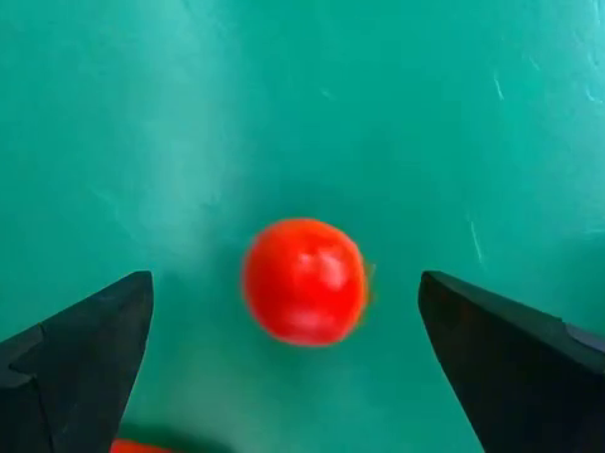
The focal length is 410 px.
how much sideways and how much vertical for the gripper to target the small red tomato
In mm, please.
1 millimeter to the right, then 8 millimeters up
